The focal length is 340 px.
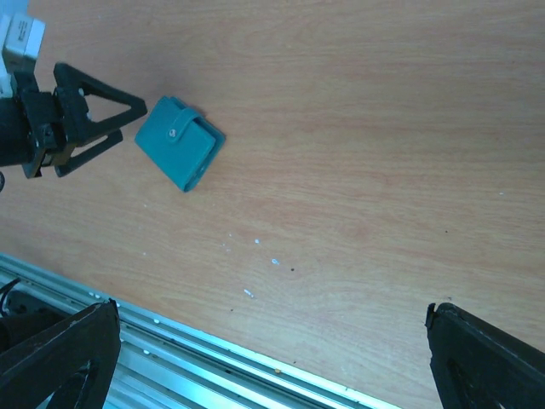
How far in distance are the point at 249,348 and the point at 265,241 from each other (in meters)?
0.112

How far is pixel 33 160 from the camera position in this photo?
0.280 metres

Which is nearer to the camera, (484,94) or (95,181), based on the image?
(484,94)

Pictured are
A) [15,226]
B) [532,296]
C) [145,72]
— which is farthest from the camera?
[15,226]

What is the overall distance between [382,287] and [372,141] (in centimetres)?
13.5

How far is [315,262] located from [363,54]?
209mm

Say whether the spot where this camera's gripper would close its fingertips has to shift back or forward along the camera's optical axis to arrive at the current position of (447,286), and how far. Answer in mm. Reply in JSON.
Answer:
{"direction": "forward", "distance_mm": 183}

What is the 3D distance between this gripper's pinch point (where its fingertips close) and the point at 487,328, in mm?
53

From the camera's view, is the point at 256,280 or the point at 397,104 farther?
the point at 256,280

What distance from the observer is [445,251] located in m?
0.281

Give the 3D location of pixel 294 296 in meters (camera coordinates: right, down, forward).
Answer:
(0.024, 0.093, 0.333)

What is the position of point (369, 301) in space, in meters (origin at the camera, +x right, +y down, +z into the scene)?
(0.090, 0.090, 0.303)

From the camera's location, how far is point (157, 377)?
38.9cm

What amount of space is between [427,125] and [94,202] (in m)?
0.429

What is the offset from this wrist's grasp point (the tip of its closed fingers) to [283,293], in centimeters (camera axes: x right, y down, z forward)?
(1.3, 5.8, 24.2)

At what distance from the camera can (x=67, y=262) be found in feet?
1.569

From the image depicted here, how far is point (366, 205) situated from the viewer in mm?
313

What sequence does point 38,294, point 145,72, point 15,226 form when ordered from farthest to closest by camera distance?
point 15,226
point 38,294
point 145,72

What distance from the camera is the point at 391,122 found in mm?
311

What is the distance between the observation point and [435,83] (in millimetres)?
298

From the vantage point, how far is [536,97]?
0.265 m

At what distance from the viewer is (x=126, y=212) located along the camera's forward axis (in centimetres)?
44.0

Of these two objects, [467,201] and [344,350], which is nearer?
[467,201]

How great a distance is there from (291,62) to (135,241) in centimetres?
28.8

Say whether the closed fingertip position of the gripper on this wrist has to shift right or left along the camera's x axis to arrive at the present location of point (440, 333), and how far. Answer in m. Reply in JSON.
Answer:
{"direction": "right", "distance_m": 0.043}

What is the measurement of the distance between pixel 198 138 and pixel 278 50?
0.431 feet

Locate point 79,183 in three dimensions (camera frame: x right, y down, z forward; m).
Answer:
(-0.278, -0.027, 0.484)
